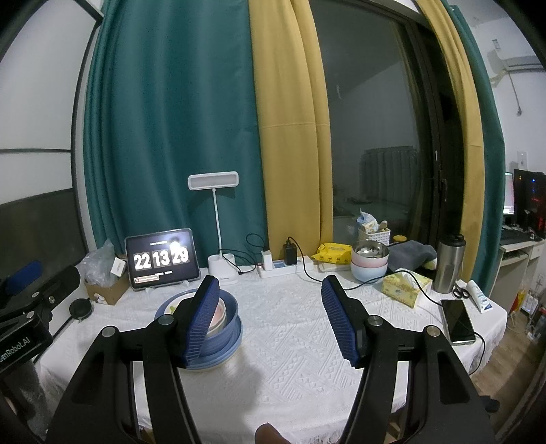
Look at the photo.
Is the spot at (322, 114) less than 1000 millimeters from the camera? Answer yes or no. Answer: yes
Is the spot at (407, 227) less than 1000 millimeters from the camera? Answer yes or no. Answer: no
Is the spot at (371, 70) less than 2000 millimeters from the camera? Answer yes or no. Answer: yes
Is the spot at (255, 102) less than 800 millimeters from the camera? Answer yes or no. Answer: yes
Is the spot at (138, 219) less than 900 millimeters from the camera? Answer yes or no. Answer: yes
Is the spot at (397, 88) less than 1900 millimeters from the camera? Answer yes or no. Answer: yes
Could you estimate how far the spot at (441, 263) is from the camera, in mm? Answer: 423
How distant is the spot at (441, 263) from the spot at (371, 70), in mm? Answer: 1239
